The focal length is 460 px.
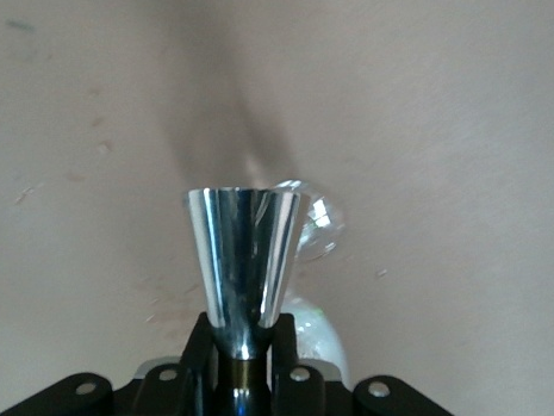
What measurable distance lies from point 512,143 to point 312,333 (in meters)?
0.21

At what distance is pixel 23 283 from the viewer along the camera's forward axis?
416 mm

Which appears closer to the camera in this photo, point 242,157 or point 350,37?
point 350,37

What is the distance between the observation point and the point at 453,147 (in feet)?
0.98

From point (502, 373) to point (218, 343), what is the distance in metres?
0.34

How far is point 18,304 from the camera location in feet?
1.41

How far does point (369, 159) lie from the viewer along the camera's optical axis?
0.31 m

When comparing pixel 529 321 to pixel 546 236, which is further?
pixel 529 321

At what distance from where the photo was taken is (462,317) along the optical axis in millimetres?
368

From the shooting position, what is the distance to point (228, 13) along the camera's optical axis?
274 millimetres

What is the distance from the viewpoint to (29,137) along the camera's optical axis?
13.30 inches

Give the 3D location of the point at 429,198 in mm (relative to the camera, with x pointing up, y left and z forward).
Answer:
(7, -105, 319)

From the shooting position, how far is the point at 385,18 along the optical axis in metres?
0.26

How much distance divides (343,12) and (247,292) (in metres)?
0.20

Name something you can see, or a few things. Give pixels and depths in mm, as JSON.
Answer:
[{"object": "shiny metal jigger", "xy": [242, 258], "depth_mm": 130}]

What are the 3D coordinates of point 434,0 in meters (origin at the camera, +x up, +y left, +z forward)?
(0.118, -0.089, 0.255)

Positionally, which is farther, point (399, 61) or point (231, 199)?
point (399, 61)

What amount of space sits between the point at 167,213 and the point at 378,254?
0.16 meters
